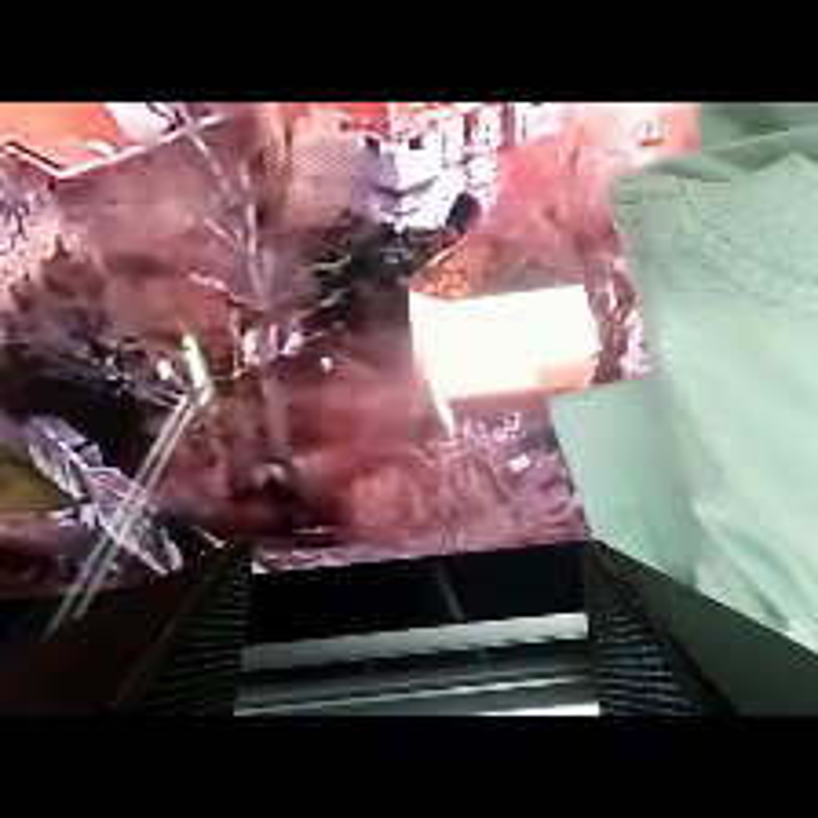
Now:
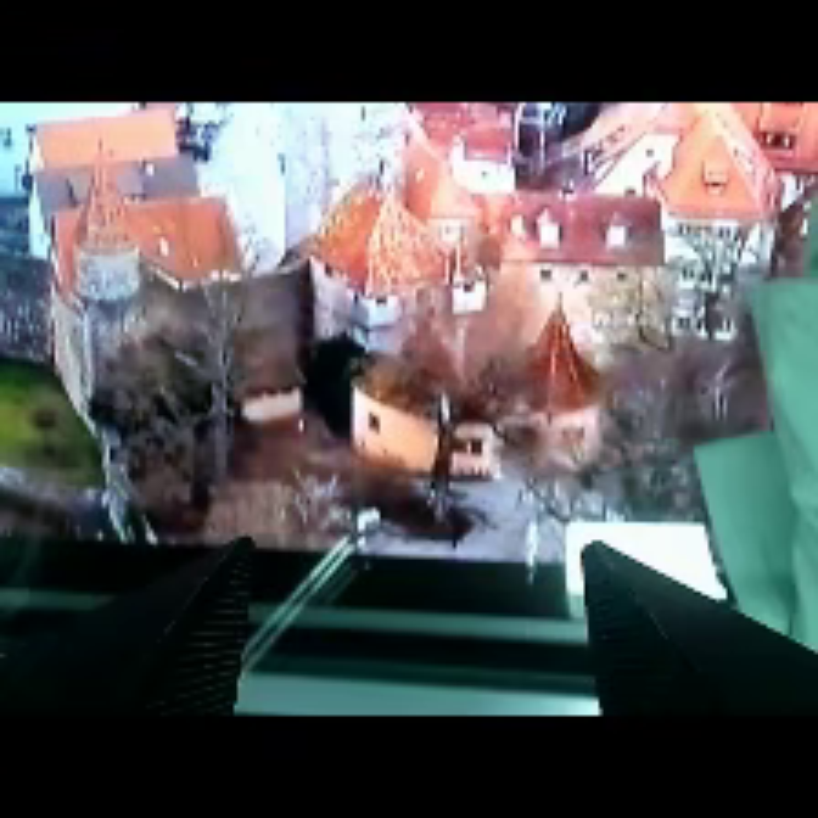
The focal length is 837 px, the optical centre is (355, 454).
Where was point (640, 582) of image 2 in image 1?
on the gripper
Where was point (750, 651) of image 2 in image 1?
on the gripper
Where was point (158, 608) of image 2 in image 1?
on the gripper
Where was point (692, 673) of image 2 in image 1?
on the gripper
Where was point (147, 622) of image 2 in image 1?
on the gripper
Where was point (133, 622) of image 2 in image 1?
on the gripper
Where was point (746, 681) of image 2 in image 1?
on the gripper
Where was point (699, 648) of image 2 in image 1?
on the gripper
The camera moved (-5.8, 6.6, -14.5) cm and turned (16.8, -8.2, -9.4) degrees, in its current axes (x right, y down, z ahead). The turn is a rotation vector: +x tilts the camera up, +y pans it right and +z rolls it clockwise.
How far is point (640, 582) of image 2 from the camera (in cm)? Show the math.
Match in image 1: it moves with the camera, so can't triangulate
Depth by eye: about 15.2 cm
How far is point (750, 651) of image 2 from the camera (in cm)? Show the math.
Match in image 1: it moves with the camera, so can't triangulate
Depth by eye: about 12.1 cm
